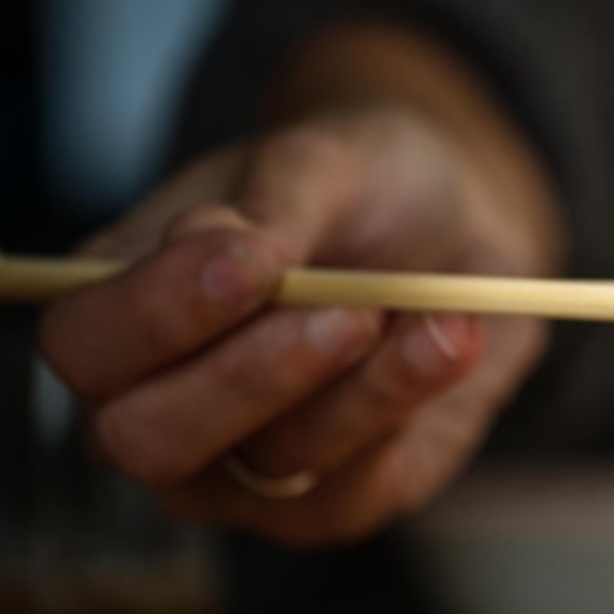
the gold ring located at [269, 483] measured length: 2.0 cm
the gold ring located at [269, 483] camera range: 58.7 cm
